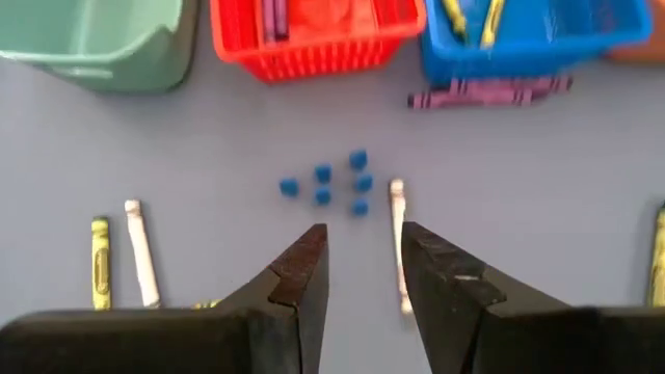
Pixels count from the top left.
### gripper has to go right for the purple crayon? Answer yes or no.
yes

### Ignoring left-right and up-down, how far ahead of the fingers along the gripper's axis is the purple crayon (inches)?
about 5 inches

